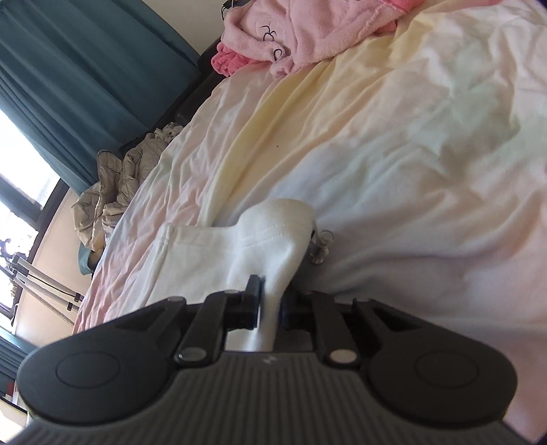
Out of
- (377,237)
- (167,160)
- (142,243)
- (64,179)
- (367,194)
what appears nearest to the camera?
(377,237)

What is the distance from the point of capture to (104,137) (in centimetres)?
123.8

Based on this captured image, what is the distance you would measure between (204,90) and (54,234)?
125.4 centimetres

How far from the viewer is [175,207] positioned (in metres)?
0.363

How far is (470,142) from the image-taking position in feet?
0.380

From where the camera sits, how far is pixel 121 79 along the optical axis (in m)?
1.225

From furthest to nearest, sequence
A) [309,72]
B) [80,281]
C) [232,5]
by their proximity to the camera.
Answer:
[80,281], [232,5], [309,72]

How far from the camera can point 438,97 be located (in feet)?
0.487

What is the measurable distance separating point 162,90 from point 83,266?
1.182 m

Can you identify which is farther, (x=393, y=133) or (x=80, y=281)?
(x=80, y=281)

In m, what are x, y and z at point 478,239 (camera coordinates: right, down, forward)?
(0.100, 0.009, 0.091)

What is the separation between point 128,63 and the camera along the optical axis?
1.225 meters

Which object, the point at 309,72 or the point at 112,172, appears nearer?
the point at 309,72

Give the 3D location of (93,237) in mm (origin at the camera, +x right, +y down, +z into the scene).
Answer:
(-804, 75, 978)

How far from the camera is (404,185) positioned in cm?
13.6

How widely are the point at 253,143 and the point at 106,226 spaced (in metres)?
0.952

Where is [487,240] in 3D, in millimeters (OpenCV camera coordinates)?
(103, 9, 87)

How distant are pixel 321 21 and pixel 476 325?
40.1cm

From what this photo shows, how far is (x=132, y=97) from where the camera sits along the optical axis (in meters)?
1.297

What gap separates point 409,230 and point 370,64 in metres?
0.216

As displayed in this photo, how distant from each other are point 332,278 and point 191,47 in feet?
6.329

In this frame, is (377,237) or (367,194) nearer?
(377,237)

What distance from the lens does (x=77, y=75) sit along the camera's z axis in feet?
3.330
